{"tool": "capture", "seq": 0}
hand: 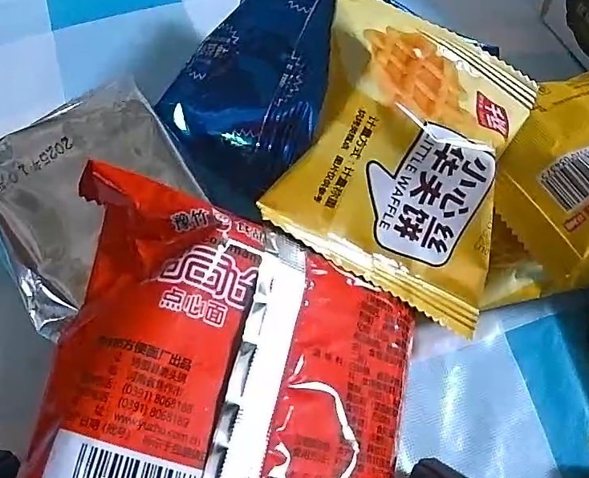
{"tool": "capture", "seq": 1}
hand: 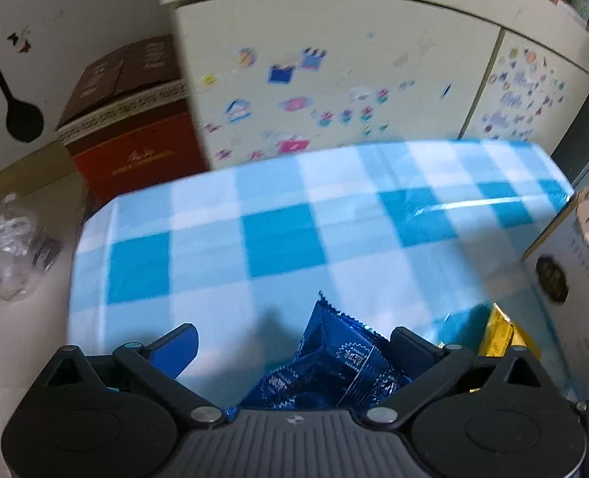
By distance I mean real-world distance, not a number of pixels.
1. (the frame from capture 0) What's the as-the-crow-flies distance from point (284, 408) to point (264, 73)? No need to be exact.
Roughly 9 centimetres.
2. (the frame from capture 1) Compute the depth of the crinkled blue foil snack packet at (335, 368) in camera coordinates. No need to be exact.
Around 12 centimetres.
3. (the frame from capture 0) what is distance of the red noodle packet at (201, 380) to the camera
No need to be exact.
I'd estimate 11 centimetres.
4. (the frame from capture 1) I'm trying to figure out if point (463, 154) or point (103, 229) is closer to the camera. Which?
It looks like point (103, 229) is nearer.
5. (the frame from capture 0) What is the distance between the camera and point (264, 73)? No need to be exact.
It's about 17 centimetres away.
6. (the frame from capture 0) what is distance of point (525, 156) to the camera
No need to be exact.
About 16 centimetres.
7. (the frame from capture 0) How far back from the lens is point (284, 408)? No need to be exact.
It's roughly 12 centimetres from the lens.
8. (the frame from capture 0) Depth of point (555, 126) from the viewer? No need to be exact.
About 17 centimetres.
